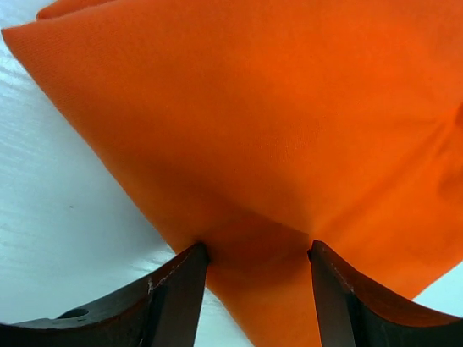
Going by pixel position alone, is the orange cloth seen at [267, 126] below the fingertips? No.
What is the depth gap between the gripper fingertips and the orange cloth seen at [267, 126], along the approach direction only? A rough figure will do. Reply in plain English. The forward distance from the fingertips along the gripper's axis to the orange cloth seen at [267, 126] is 3 cm.
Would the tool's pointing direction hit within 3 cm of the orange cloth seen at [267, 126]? no
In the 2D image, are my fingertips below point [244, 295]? No.
